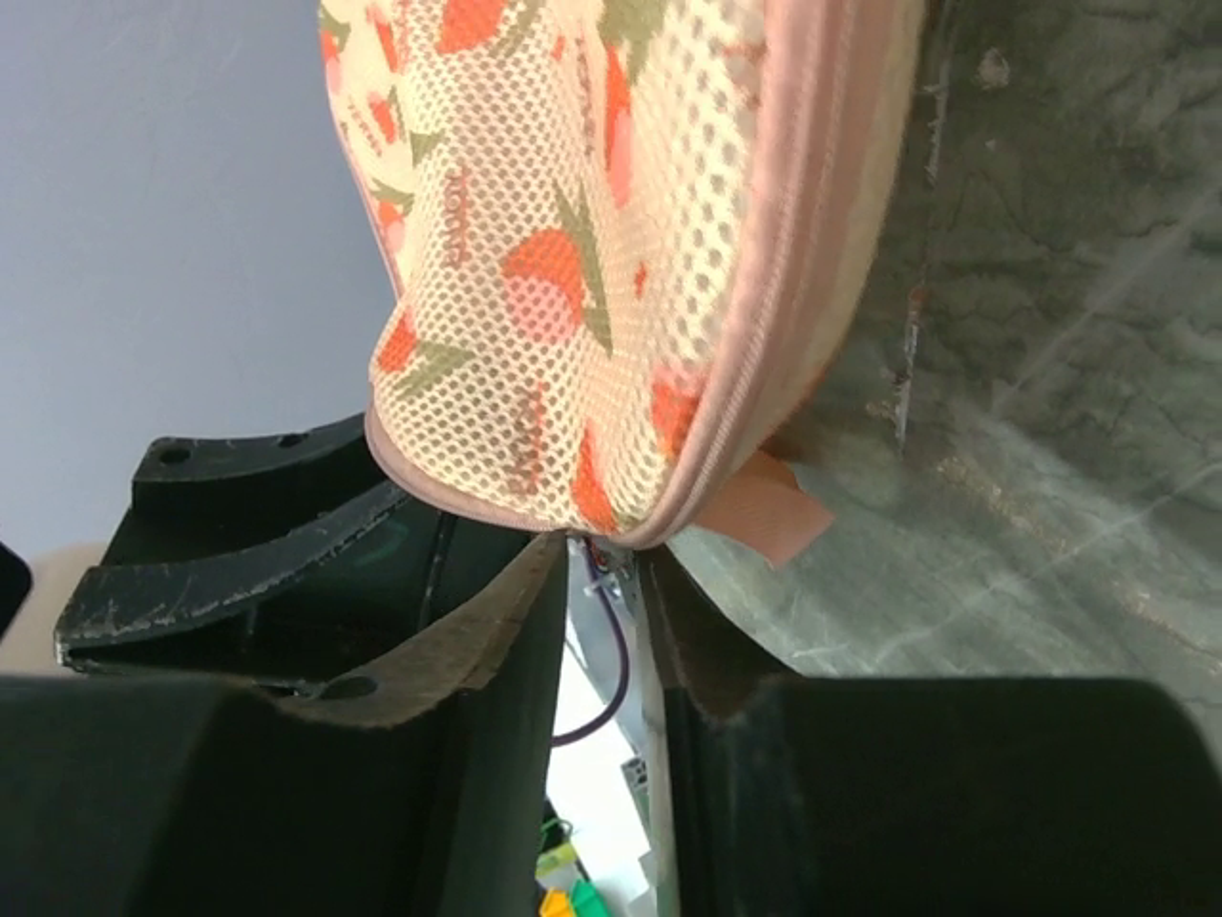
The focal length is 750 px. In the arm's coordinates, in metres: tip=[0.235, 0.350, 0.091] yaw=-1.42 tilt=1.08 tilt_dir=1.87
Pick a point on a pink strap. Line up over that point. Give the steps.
Pink strap: pixel (760, 507)
Spot straight below the gripper: (898, 404)
Error right in the image ≈ -0.003 m
Error up in the image ≈ -0.027 m
Image right, in the arm's axes = (cos(yaw), sin(yaw)) = (cos(-1.42), sin(-1.42)) = (0.150, -0.989)
Image up, in the arm's axes = (-sin(yaw), cos(yaw)) = (0.989, 0.150)
Move = error right × image right + error up × image up = -0.003 × (0.150, -0.989) + (-0.027) × (0.989, 0.150) = (-0.027, -0.001) m
New position = tip + move = (0.235, 0.350) + (-0.027, -0.001) = (0.208, 0.349) m
Length of the move = √((-0.027)² + (-0.001)²) = 0.027 m
Lined up before the move (within 0.02 m)? 0.027 ≥ 0.02, so no
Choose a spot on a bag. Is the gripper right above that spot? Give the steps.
Bag: pixel (625, 195)
Spot straight below the gripper: (898, 404)
Error right in the image ≈ -0.020 m
Error up in the image ≈ 0.065 m
Image right, in the arm's axes = (cos(yaw), sin(yaw)) = (cos(-1.42), sin(-1.42)) = (0.150, -0.989)
Image up, in the arm's axes = (-sin(yaw), cos(yaw)) = (0.989, 0.150)
Move = error right × image right + error up × image up = -0.020 × (0.150, -0.989) + 0.065 × (0.989, 0.150) = (0.061, 0.030) m
New position = tip + move = (0.235, 0.350) + (0.061, 0.030) = (0.296, 0.380) m
Length of the move = √(0.061² + 0.030²) = 0.068 m
Lined up (within 0.02 m)? 0.068 ≥ 0.02, so no
